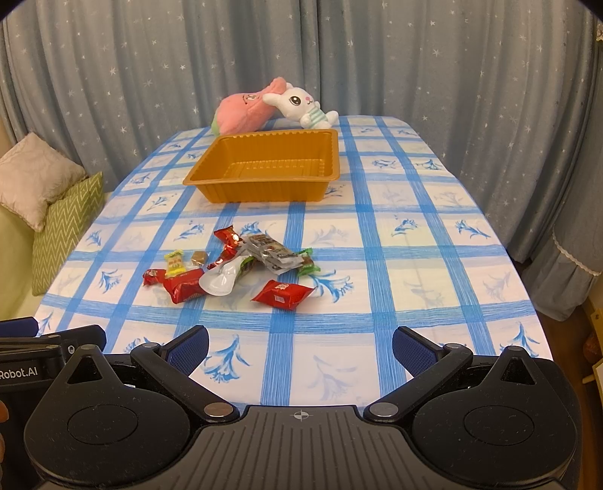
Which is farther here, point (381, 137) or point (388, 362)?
point (381, 137)

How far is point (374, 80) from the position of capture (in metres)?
0.804

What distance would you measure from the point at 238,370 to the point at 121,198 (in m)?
0.541

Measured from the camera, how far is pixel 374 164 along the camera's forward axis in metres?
0.577

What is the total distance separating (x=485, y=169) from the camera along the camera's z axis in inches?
39.36

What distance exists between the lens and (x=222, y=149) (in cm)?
58.2

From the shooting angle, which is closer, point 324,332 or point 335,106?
point 324,332

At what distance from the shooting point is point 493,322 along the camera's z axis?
11.14 inches

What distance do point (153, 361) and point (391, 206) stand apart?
456 mm

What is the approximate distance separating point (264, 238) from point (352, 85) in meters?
0.699

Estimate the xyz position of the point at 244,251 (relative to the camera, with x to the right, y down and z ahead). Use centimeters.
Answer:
(-7.6, -1.3, 37.8)

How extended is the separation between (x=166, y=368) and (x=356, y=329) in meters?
0.257

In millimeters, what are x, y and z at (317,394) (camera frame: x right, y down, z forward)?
(17, 130, 254)

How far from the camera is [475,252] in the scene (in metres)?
0.368

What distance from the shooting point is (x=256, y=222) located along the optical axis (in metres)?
0.458

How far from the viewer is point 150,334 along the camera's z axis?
313 millimetres

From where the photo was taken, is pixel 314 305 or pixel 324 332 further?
pixel 314 305

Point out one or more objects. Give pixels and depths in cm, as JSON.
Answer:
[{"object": "empty orange tray", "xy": [271, 181], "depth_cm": 43.5}]
